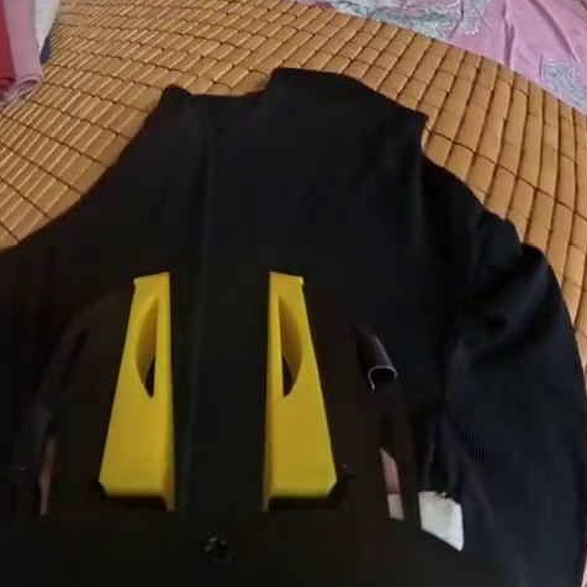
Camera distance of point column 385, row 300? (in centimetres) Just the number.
23.2
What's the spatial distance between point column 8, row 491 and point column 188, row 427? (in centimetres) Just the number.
16.0
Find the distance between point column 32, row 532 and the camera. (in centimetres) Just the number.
3.8
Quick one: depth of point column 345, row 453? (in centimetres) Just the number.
6.8
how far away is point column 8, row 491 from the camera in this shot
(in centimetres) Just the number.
17.6
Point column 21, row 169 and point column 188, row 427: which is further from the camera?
point column 21, row 169
